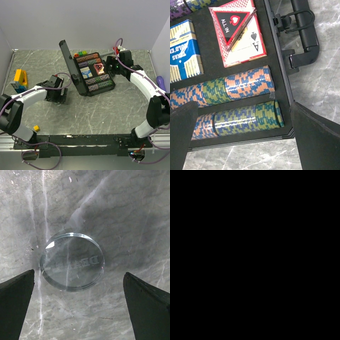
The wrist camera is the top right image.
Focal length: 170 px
Operator: you're the gripper. is the blue card deck at (180, 50) less than 29 cm from your fingertips?
Robot: Yes
Operator: how far from the case handle at (303, 19) are the gripper tips right now
No need to be exact. Reply in plain English.
Robot: About 18 cm straight-line.
